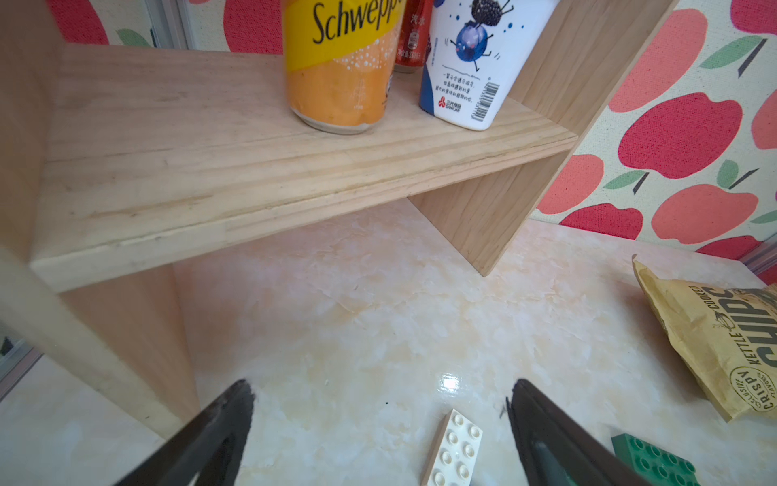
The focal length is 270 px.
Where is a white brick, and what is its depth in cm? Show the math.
Pixel: (455, 450)
Edges: (434, 446), (476, 458)
Span in the image = sqrt((476 - 434)^2 + (458 - 446)^2) = 44 px
Actual span: about 3.7 cm
Distance from the camera = focal length * actual span / span in the image = 270 * 3.7 / 44 = 22.7 cm
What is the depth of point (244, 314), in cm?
30.5
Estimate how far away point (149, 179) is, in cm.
11.4
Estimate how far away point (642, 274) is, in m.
0.416
